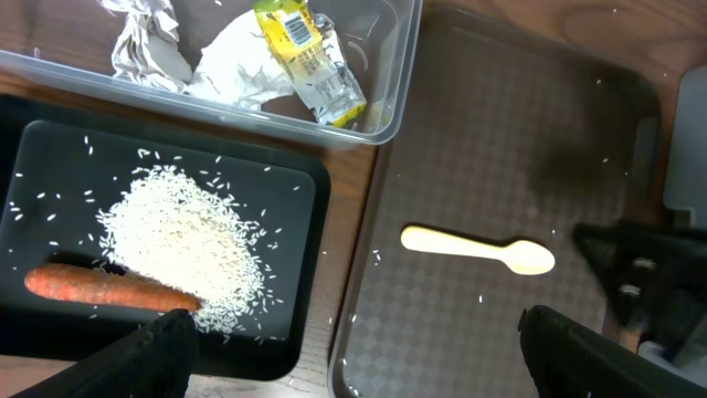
**Question:** To grab the carrot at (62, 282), do I steer left or right?
A: right
B: left
**Answer:** B

**Question:** how far to the black tray at (48, 327) from the fingertips
A: 7.7 centimeters
B: 12.5 centimeters
C: 33.3 centimeters
D: 20.4 centimeters
**Answer:** C

**Question:** The carrot: still ahead of the fingertips after they advance 9 centimeters in the direction they face?
A: No
B: Yes
**Answer:** B

